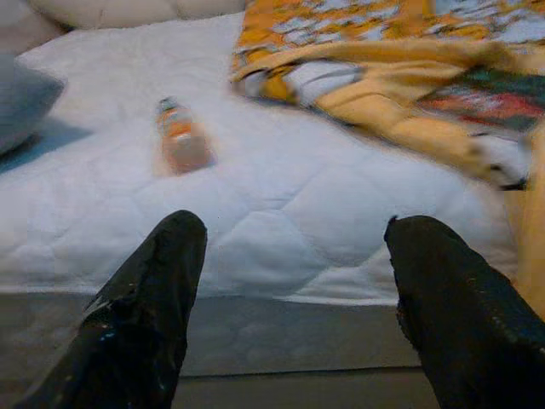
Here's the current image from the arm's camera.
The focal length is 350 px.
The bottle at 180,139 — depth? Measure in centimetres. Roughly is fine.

Looks like 44 cm.

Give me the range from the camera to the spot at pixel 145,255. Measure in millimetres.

It's roughly 74 mm from the lens.

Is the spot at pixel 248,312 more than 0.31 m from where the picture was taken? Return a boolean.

true

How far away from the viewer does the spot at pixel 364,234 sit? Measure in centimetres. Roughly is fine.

Maybe 41 cm.

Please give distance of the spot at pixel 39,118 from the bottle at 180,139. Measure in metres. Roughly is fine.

It's about 0.26 m.

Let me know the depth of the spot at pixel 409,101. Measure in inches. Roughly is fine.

About 19 in.

